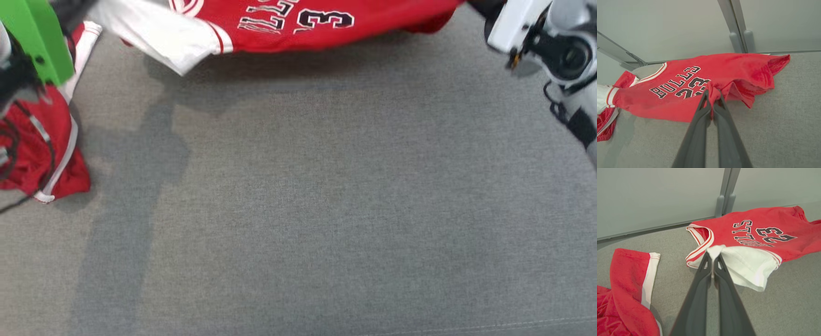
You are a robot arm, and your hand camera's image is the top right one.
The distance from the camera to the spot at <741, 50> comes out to 0.635 m.
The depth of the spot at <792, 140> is 0.187 m.
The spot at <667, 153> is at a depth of 0.274 m.
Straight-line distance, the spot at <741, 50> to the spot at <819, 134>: 0.529 m.
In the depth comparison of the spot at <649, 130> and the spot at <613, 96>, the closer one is the spot at <613, 96>.
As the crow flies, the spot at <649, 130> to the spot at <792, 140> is 0.346 m.
